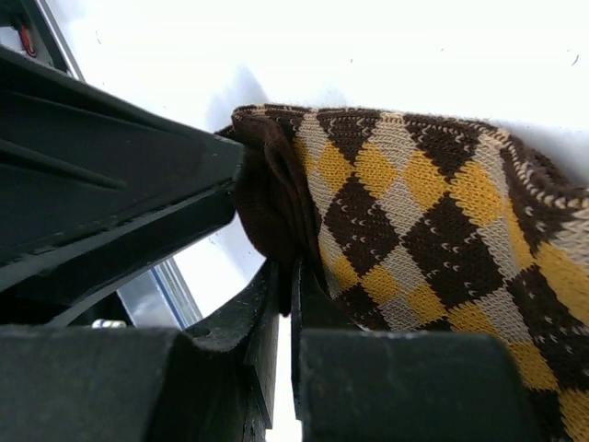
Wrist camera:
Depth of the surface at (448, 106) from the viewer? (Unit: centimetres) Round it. 9 cm
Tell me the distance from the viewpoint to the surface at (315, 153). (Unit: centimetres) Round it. 11 cm
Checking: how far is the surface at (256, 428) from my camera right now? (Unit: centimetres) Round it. 8 cm
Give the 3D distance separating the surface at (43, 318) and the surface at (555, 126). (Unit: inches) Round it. 6 in
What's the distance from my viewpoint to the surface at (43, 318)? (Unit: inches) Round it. 5 in
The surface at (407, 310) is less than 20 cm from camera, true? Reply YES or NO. YES
